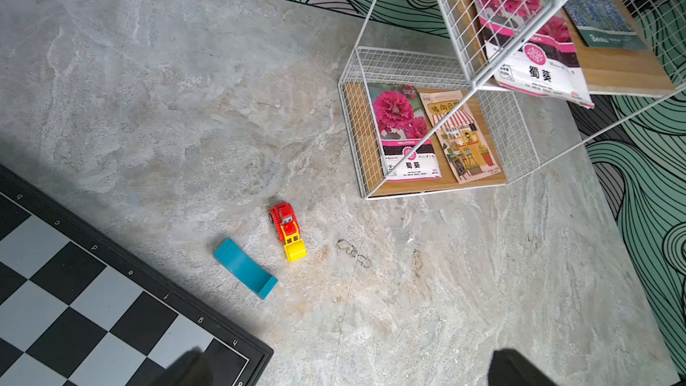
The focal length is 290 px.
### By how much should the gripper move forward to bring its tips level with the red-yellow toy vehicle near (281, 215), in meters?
~0.259 m.

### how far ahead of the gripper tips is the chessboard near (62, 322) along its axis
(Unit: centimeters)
~12.3 cm.

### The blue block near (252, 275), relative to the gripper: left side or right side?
Left.

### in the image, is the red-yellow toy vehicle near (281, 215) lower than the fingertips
No.

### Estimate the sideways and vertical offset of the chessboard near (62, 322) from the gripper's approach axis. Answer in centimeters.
Left by 25.4 cm, down by 12.1 cm.

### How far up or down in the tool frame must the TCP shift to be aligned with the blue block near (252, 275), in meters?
Down by 0.150 m.

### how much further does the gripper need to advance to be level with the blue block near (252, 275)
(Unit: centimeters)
~21.4 cm.

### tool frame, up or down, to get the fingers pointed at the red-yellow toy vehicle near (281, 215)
Down.

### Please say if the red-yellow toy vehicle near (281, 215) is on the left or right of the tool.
Left.

